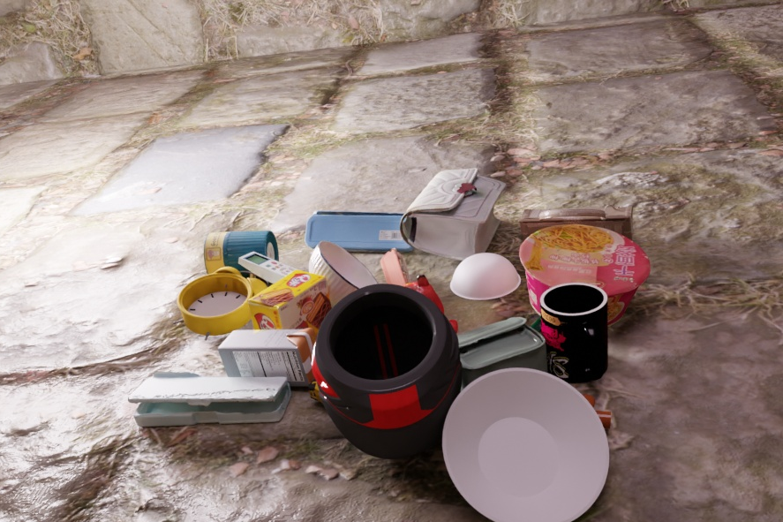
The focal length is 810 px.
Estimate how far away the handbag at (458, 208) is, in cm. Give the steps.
Edges: (400, 222), (499, 222)
True span ≈ 16.7 cm
Apparent span = 499 − 400 = 99 px
Depth = focal length × true span / apparent span = 810 × 16.7 / 99 = 136.6 cm
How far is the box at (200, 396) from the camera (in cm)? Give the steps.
Edges: (128, 400), (290, 400)
True span ≈ 20.8 cm
Apparent span = 290 − 128 = 162 px
Depth = focal length × true span / apparent span = 810 × 20.8 / 162 = 104.0 cm
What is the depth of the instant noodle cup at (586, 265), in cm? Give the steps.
Edges: (521, 263), (650, 263)
True span ≈ 18.0 cm
Apparent span = 650 − 521 = 129 px
Depth = focal length × true span / apparent span = 810 × 18.0 / 129 = 113.0 cm
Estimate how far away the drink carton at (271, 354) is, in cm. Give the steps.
Edges: (219, 355), (311, 355)
True span ≈ 12.3 cm
Apparent span = 311 − 219 = 92 px
Depth = focal length × true span / apparent span = 810 × 12.3 / 92 = 108.3 cm
